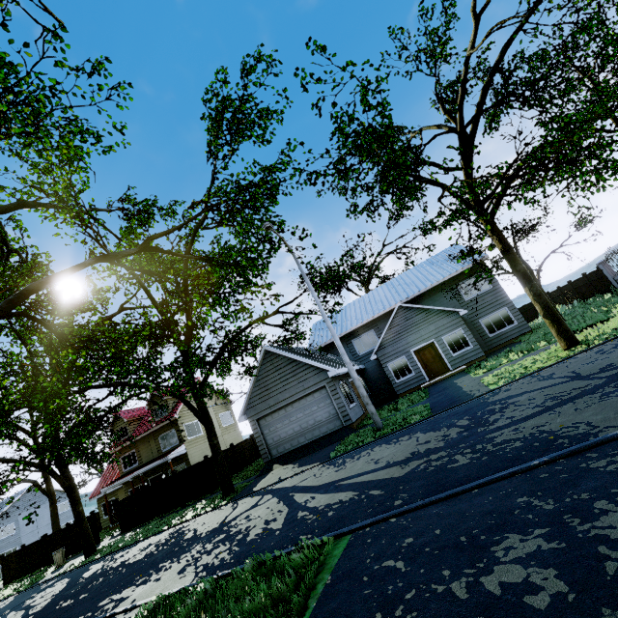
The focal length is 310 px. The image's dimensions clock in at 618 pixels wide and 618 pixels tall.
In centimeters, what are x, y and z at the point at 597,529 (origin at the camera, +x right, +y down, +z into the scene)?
(258, 197, 277)

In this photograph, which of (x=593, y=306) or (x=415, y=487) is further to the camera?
(x=593, y=306)

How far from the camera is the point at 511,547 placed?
120 inches

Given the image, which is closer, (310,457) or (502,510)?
(502,510)

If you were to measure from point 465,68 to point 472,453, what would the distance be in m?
12.5

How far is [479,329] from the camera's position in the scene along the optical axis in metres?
22.3

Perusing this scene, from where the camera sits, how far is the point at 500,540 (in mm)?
3230

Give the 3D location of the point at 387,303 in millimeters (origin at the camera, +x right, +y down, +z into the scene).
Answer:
(6351, -429, 24938)

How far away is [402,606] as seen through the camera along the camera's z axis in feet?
9.67

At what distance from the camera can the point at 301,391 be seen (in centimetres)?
1808

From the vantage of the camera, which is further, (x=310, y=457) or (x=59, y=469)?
(x=59, y=469)

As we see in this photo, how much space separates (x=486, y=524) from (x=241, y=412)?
1697 centimetres

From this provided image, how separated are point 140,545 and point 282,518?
10.9 meters

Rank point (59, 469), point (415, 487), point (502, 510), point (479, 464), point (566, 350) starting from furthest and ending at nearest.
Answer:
point (59, 469)
point (566, 350)
point (415, 487)
point (479, 464)
point (502, 510)

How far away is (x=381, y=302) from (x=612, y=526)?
2371 centimetres

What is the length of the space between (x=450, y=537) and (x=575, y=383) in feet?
19.4

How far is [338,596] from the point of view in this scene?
3586 mm

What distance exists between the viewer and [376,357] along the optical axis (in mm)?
21422

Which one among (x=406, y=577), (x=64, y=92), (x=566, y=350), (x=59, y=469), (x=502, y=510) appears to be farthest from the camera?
(x=59, y=469)

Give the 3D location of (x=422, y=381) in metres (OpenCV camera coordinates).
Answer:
(7.50, 4.82, 20.44)

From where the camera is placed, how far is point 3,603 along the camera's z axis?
54.0 feet

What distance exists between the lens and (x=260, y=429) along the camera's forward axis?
18797mm

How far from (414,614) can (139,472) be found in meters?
29.0
